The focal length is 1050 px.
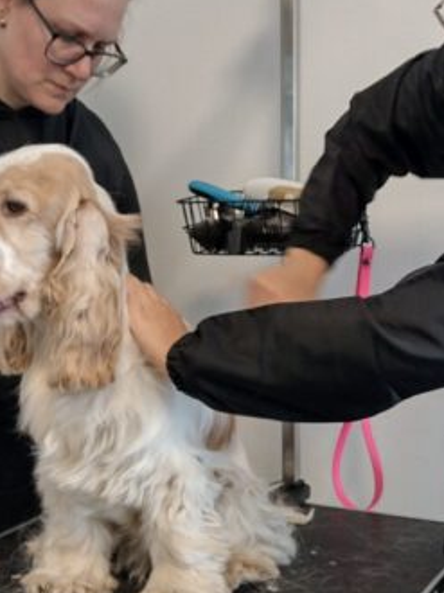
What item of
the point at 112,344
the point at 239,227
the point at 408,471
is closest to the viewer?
the point at 112,344

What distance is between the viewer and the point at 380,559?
164 cm

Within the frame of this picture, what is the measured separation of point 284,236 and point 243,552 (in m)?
0.49

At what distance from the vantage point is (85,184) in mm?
1411

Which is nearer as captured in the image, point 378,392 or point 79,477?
point 378,392

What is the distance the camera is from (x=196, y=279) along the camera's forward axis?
7.00ft

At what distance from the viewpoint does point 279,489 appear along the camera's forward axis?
193cm

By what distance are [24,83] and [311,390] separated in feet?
2.64

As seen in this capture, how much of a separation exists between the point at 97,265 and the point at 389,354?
492mm

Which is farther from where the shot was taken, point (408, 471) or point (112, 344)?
point (408, 471)

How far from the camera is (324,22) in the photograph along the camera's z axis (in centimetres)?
196

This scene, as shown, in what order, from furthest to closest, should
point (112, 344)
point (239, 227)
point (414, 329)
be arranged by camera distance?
point (239, 227)
point (112, 344)
point (414, 329)

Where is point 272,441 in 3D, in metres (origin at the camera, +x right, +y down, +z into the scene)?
(0.10, 0.29, 2.12)

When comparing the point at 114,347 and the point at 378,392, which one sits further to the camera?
the point at 114,347

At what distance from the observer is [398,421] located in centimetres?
197

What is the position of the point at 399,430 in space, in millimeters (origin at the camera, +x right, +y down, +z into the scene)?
(336, 252, 1972)

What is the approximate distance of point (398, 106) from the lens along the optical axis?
4.95ft

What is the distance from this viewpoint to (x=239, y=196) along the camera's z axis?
169cm

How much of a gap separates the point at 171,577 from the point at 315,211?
56cm

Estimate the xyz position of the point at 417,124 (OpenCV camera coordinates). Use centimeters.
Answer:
(27, -23, 150)

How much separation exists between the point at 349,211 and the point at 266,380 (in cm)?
52

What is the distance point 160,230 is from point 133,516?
778mm

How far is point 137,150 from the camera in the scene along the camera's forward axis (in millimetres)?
2172
